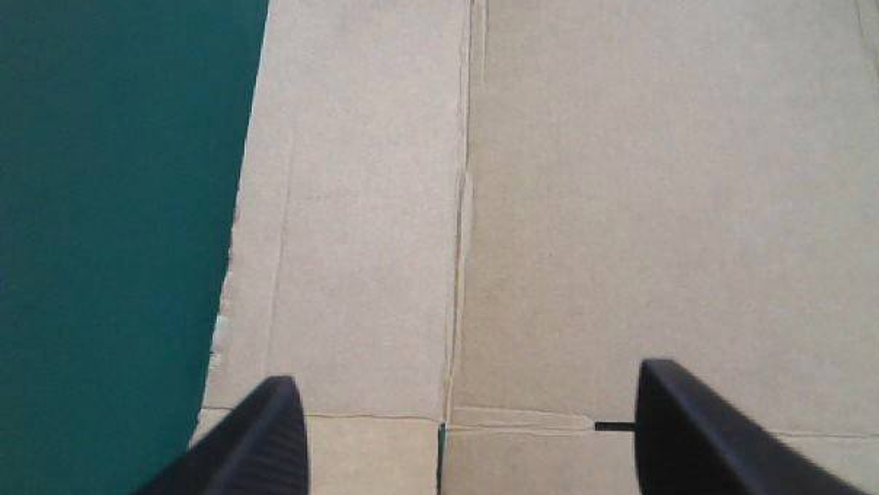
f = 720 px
Point to any board.
Answer: (655, 181)
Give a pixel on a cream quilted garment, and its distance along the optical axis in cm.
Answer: I'd need a view that shows the cream quilted garment, and this one doesn't.
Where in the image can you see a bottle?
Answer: I can't see the bottle here.
